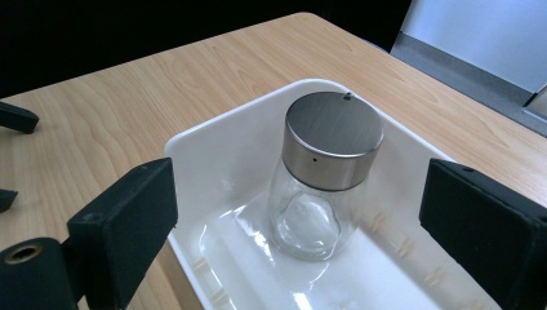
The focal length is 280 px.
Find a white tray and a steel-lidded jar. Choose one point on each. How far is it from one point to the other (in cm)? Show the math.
White tray: pixel (394, 271), depth ~ 19.7 cm
Steel-lidded jar: pixel (333, 137), depth ~ 13.4 cm
Gap across the image ~ 10.7 cm
Depth gap = 19.7 - 13.4 = 6.3 cm
Distance = sqrt(gap across the image**2 + depth gap**2) = sqrt(10.7**2 + 6.3**2) = 12.4 cm
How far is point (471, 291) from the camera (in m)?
0.169
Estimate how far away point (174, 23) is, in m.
1.048
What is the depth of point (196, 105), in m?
0.319
